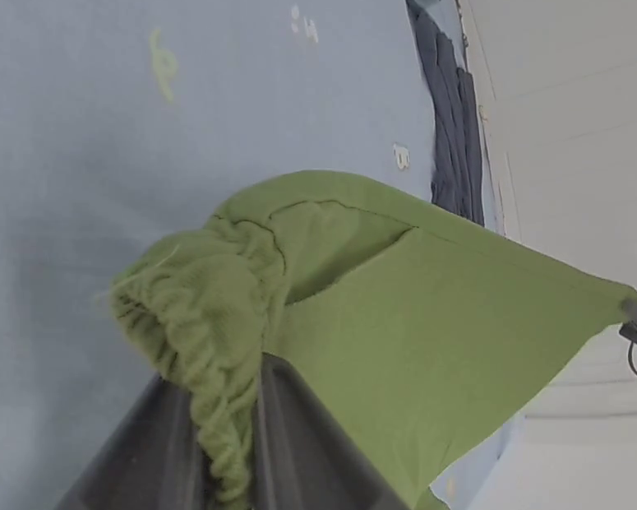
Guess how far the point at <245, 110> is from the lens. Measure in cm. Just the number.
30.9
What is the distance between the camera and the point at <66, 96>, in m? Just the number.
0.189
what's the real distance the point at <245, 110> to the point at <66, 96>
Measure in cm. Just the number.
14.7
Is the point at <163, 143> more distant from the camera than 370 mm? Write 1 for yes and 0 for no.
0
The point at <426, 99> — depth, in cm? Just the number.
66.6
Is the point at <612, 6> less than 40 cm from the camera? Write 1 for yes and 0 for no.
0
